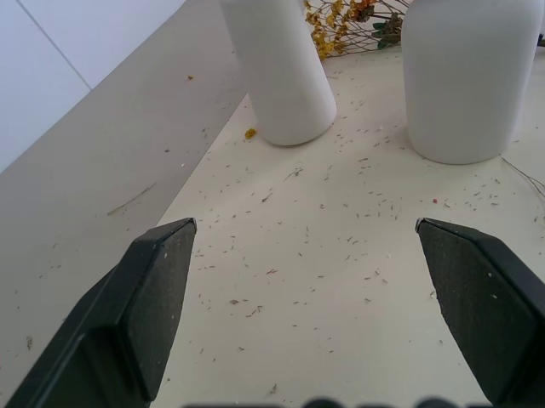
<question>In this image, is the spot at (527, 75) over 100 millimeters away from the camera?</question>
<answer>yes</answer>
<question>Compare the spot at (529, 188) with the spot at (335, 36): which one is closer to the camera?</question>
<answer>the spot at (529, 188)</answer>
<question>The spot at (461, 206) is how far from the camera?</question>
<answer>about 209 millimeters</answer>
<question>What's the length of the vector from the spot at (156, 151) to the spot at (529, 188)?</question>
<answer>about 343 millimeters</answer>
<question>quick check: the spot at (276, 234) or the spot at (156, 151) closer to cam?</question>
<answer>the spot at (276, 234)</answer>
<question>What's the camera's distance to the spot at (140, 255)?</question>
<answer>about 74 millimeters</answer>
